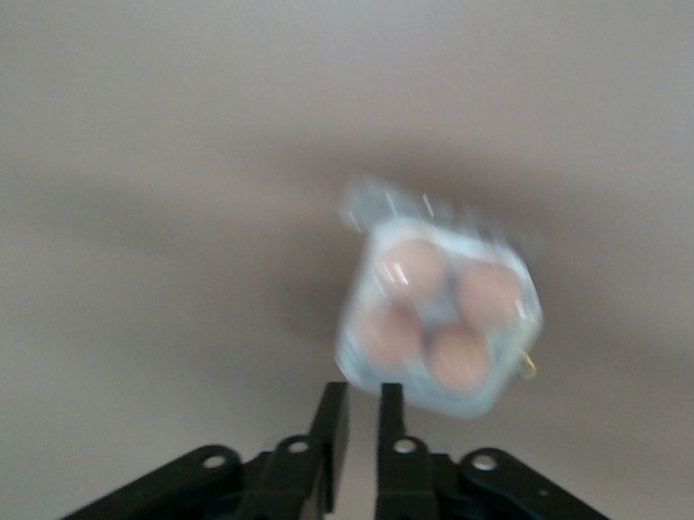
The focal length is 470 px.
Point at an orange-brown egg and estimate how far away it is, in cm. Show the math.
Pixel: (412, 267)
Opposite edges: (378, 270), (445, 270)
Apparent size = 445 - 378 = 67 px
Real size ≈ 3.9 cm
Distance from the camera = focal length · real size / apparent size = 470 · 3.9 / 67 = 27.4 cm
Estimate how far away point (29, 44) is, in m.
0.265
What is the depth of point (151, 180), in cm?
29.6
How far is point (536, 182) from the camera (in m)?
0.302
